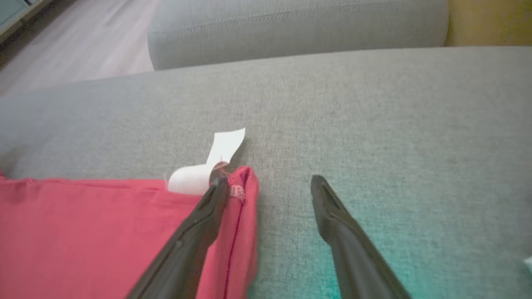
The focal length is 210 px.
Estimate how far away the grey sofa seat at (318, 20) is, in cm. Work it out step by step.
True size ≈ 52.0 cm
Edges: (148, 35), (448, 10)
Size in pixels = sqrt((448 - 148)^2 + (35 - 10)^2) = 301 px
Depth = focal length * true size / size in pixels = 210 * 52.0 / 301 = 36.3 cm
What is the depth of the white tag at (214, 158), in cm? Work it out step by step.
True size ≈ 6.1 cm
Edges: (178, 192), (245, 130)
Size in pixels = sqrt((245 - 178)^2 + (192 - 130)^2) = 91 px
Depth = focal length * true size / size in pixels = 210 * 6.1 / 91 = 14.1 cm
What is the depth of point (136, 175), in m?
0.143
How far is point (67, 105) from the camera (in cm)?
22.5
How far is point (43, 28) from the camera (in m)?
1.595
